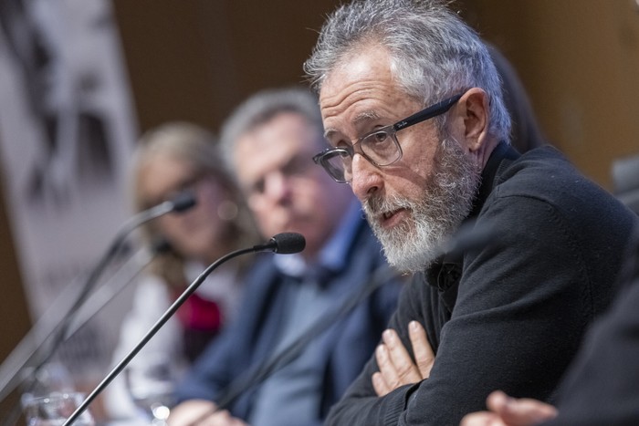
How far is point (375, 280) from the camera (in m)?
4.169
